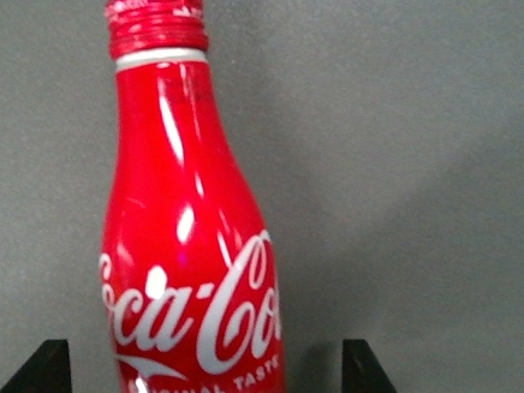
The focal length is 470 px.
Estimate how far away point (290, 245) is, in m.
0.165
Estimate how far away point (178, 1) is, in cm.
12.3
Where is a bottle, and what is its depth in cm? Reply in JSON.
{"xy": [185, 261], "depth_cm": 11.5}
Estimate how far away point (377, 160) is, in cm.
16.0
